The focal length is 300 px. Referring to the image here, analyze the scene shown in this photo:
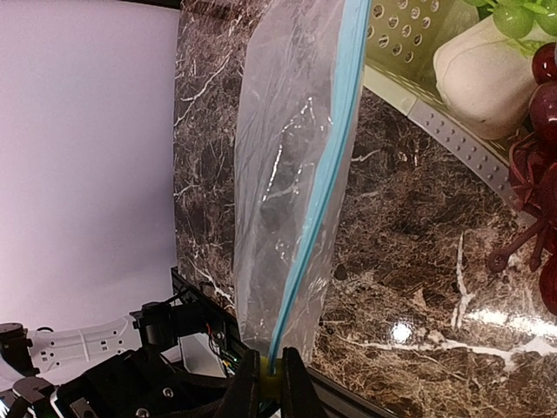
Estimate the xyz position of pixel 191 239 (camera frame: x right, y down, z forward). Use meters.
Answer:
(-0.162, 0.060, 0.594)

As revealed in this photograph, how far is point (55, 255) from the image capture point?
552 mm

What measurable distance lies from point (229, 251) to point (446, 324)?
13.17 inches

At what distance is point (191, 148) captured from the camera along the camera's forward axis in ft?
1.847

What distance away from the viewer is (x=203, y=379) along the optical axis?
0.438ft

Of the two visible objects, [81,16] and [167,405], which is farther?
[81,16]

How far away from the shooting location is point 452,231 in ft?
0.609

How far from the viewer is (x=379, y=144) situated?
0.233 m

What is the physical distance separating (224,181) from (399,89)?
35.4 centimetres

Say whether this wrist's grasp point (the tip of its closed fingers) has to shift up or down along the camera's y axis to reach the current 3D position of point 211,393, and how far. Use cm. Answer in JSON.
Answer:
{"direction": "down", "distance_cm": 3.8}

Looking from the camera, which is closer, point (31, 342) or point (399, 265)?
point (399, 265)

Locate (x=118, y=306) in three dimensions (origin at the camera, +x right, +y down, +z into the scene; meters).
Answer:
(-0.372, 0.238, 0.641)

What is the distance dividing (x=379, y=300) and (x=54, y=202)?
26.09 inches

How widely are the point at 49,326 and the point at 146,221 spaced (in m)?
0.364

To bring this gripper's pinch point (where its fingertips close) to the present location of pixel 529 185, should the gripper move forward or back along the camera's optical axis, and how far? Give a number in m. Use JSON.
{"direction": "back", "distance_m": 0.032}

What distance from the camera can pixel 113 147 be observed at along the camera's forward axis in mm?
622

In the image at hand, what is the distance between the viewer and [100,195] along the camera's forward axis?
61.1 cm

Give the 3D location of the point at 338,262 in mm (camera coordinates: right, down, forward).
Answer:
(65, 51, 280)

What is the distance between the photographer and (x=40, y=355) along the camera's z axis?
1.061 feet

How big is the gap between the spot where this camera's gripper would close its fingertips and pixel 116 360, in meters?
0.097

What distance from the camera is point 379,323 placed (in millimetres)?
240

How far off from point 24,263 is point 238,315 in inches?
20.21

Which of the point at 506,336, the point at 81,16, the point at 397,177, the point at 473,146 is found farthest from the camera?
the point at 81,16

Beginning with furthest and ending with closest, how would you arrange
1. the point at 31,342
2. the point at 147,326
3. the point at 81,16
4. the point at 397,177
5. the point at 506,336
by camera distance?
the point at 81,16, the point at 147,326, the point at 31,342, the point at 397,177, the point at 506,336

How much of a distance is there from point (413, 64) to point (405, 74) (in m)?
0.014

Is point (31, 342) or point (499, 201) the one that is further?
point (31, 342)

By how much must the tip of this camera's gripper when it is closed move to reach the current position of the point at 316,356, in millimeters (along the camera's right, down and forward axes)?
(52, 115, 216)
